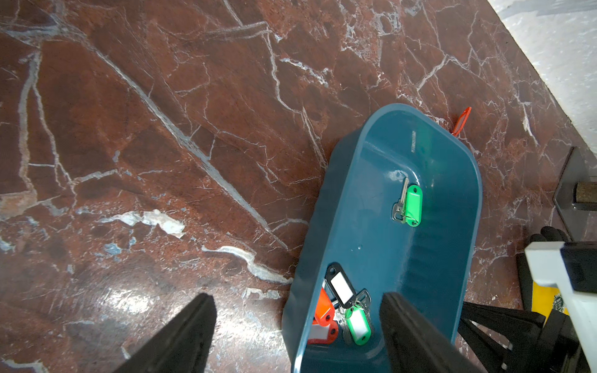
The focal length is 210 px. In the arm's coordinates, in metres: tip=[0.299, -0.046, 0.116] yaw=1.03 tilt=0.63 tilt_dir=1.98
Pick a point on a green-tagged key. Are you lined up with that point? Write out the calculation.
Green-tagged key: pixel (410, 204)
Spot straight below the gripper: (252, 247)
Offset right in the picture ≈ 0.193 m
Offset up in the picture ≈ 0.033 m
Picture right, in the arm's axes = (cos(yaw), sin(yaw)) = (cos(1.03), sin(1.03)) = (0.515, 0.857)
Picture up, in the arm's axes = (-sin(yaw), cos(yaw)) = (-0.857, 0.515)
Move = offset right × picture right + offset up × picture up = 0.193 × (0.515, 0.857) + 0.033 × (-0.857, 0.515) = (0.071, 0.182) m
New position = tip + move = (0.299, -0.046) + (0.071, 0.182) = (0.370, 0.136) m
Distance to move = √(0.071² + 0.182²) = 0.195 m
Lined up (within 0.02 m)? 0.195 ≥ 0.02, so no
